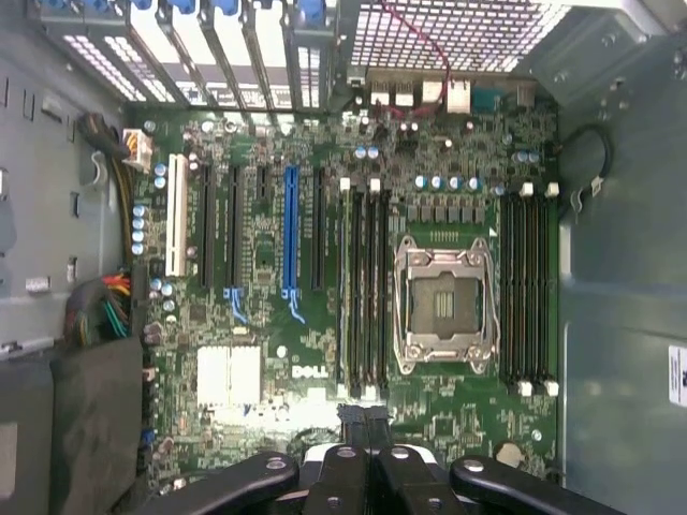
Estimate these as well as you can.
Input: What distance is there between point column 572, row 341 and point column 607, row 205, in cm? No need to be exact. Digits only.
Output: 10
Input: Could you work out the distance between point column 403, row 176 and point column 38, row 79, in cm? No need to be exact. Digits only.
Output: 23
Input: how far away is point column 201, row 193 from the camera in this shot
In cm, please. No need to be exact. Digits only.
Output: 31
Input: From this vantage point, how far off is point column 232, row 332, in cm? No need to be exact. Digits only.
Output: 31
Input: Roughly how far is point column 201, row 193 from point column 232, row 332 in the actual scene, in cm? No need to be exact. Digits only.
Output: 10
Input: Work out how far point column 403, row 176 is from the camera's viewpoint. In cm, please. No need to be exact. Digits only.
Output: 32
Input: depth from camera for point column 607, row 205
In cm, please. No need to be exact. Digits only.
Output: 28
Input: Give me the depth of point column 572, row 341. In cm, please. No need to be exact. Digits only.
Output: 31
